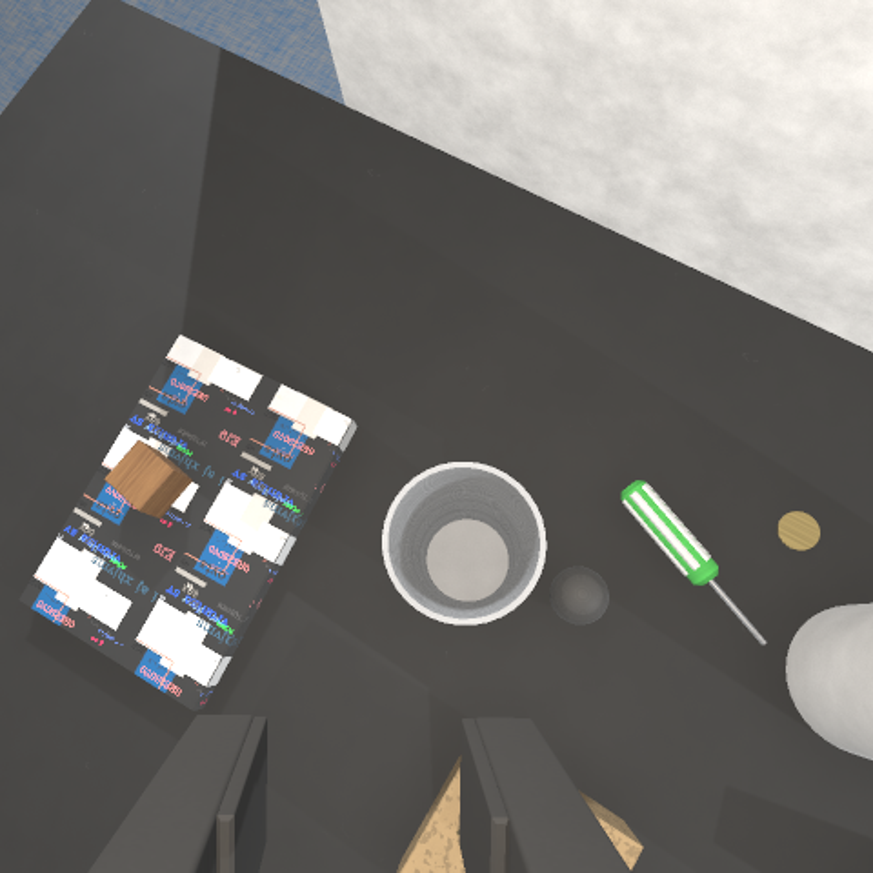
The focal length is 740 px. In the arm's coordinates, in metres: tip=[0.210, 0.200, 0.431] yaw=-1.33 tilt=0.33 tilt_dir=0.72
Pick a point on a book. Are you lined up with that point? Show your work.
Book: at (213, 533)
Spot straight below the gripper: (456, 666)
Gap right in the picture ≈ -0.155 m
Gap up in the picture ≈ 0.080 m
Picture right, in the arm's axes = (cos(yaw), sin(yaw)) = (cos(-1.33), sin(-1.33)) = (0.238, -0.971)
Picture up, in the arm's axes = (-sin(yaw), cos(yaw)) = (0.971, 0.238)
Move = gap right * picture right + gap up * picture up = -0.155 * (0.238, -0.971) + 0.080 * (0.971, 0.238) = (0.041, 0.170) m
Goal = tip + move = (0.210, 0.200) + (0.041, 0.170) = (0.251, 0.370) m
Distance to move = sqrt(0.041^2 + 0.170^2) = 0.175 m
Lined up (within 0.02 m)? 0.175 >= 0.02, so no
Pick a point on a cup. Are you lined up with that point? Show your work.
Cup: at (464, 542)
Spot straight below the gripper: (456, 666)
Gap right in the picture ≈ 0.007 m
Gap up in the picture ≈ 0.075 m
Picture right, in the arm's axes = (cos(yaw), sin(yaw)) = (cos(-1.33), sin(-1.33)) = (0.238, -0.971)
Picture up, in the arm's axes = (-sin(yaw), cos(yaw)) = (0.971, 0.238)
Move = gap right * picture right + gap up * picture up = 0.007 * (0.238, -0.971) + 0.075 * (0.971, 0.238) = (0.074, 0.011) m
Goal = tip + move = (0.210, 0.200) + (0.074, 0.011) = (0.284, 0.211) m
Distance to move = sqrt(0.074^2 + 0.011^2) = 0.075 m
Lined up (within 0.02 m)? 0.075 >= 0.02, so no
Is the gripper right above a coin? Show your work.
Coin: at (799, 530)
Spot straight below the gripper: (456, 666)
Gap right in the picture ≈ 0.208 m
Gap up in the picture ≈ 0.082 m
Picture right, in the arm's axes = (cos(yaw), sin(yaw)) = (cos(-1.33), sin(-1.33)) = (0.238, -0.971)
Picture up, in the arm's axes = (-sin(yaw), cos(yaw)) = (0.971, 0.238)
Move = gap right * picture right + gap up * picture up = 0.208 * (0.238, -0.971) + 0.082 * (0.971, 0.238) = (0.129, -0.182) m
Goal = tip + move = (0.210, 0.200) + (0.129, -0.182) = (0.339, 0.018) m
Distance to move = sqrt(0.129^2 + (-0.182)^2) = 0.223 m
Lined up (within 0.02 m)? 0.223 >= 0.02, so no
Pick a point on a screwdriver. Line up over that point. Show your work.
Screwdriver: at (677, 541)
Spot straight below the gripper: (456, 666)
Gap right in the picture ≈ 0.133 m
Gap up in the picture ≈ 0.075 m
Picture right, in the arm's axes = (cos(yaw), sin(yaw)) = (cos(-1.33), sin(-1.33)) = (0.238, -0.971)
Picture up, in the arm's axes = (-sin(yaw), cos(yaw)) = (0.971, 0.238)
Move = gap right * picture right + gap up * picture up = 0.133 * (0.238, -0.971) + 0.075 * (0.971, 0.238) = (0.104, -0.111) m
Goal = tip + move = (0.210, 0.200) + (0.104, -0.111) = (0.314, 0.089) m
Distance to move = sqrt(0.104^2 + (-0.111)^2) = 0.152 m
Lined up to begin with (within 0.02 m)? 0.152 >= 0.02, so no
